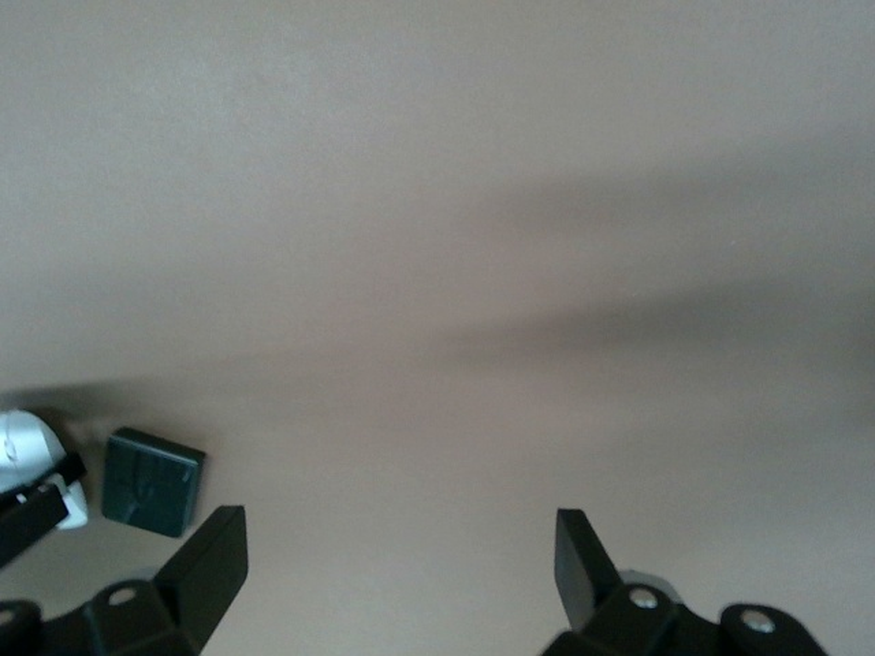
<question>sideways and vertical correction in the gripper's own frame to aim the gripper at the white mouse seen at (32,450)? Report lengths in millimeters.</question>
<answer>It's 299 mm to the left and 59 mm down in the gripper's frame.</answer>
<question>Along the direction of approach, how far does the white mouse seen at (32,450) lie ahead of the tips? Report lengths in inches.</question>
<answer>Around 9.2 in to go.</answer>
